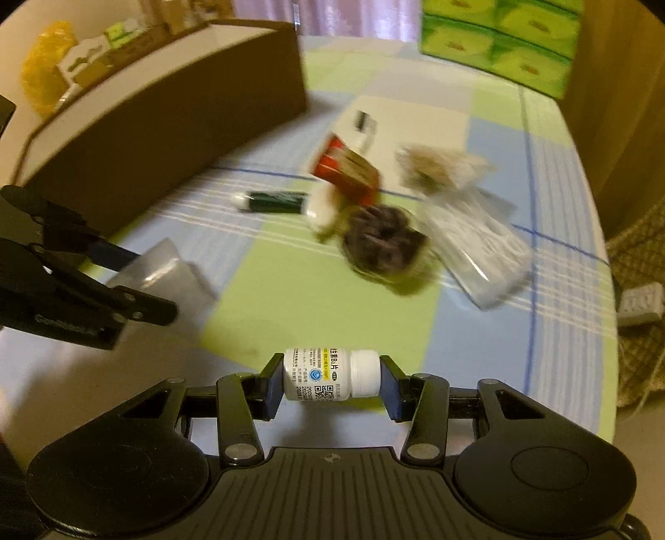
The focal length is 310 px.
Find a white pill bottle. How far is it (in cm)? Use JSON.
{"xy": [315, 374], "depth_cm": 12.6}
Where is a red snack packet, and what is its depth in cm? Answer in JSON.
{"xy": [356, 179], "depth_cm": 22.0}
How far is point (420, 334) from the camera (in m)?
0.198
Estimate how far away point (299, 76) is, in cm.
28.4
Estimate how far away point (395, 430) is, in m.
0.172
